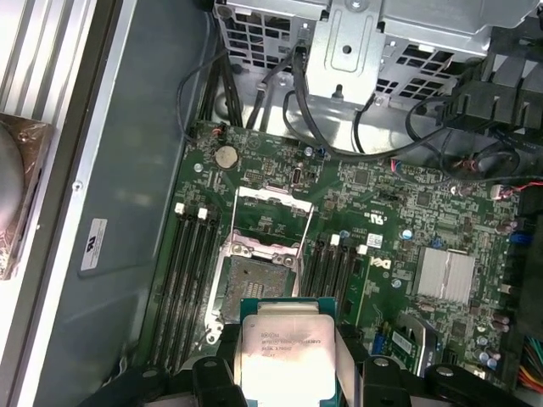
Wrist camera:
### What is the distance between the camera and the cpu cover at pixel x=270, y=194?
29.9 cm

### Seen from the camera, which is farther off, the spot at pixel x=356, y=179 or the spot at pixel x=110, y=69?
the spot at pixel x=356, y=179

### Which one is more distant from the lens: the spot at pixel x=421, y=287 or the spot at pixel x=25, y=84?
the spot at pixel x=25, y=84

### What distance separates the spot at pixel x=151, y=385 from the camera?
9.8 cm

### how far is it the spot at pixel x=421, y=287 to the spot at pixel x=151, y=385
24.8 cm

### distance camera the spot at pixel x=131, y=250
24.7 cm

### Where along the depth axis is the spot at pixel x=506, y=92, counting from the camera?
22.9 cm

